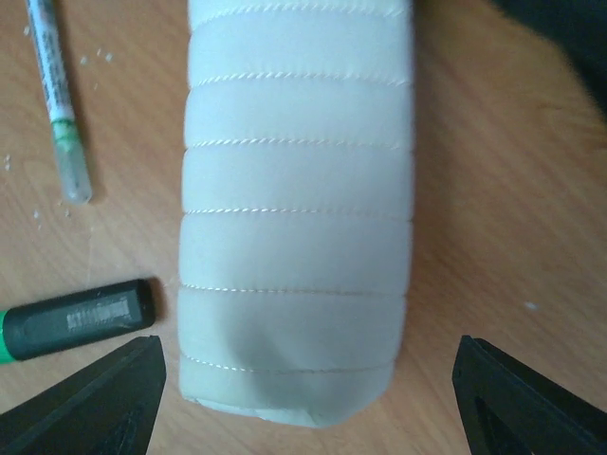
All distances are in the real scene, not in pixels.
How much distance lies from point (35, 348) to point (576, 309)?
244 mm

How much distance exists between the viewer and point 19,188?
0.660 feet

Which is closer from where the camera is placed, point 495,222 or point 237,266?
point 237,266

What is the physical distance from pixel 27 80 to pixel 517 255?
263mm

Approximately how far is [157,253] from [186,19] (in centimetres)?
11.9

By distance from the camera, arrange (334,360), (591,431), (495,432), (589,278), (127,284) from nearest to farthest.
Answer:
1. (591,431)
2. (495,432)
3. (334,360)
4. (589,278)
5. (127,284)

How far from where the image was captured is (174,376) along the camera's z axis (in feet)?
0.590

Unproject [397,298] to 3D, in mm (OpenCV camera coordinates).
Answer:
(32, 25, 128)

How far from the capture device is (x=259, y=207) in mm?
127

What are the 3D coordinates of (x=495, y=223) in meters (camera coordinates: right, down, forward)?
(0.080, -0.002, 0.154)

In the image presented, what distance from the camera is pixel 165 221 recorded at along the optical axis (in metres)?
0.183

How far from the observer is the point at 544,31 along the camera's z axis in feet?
0.454

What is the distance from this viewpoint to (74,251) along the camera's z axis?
19.3 cm

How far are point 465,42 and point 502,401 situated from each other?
5.79 inches

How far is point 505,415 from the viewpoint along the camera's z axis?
2.74 inches

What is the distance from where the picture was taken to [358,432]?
0.162 m

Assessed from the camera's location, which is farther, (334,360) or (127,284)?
(127,284)

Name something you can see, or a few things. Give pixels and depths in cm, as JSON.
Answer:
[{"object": "thin pen", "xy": [59, 104], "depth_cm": 18.9}, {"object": "cream padded pouch", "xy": [298, 208], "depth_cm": 12.5}]
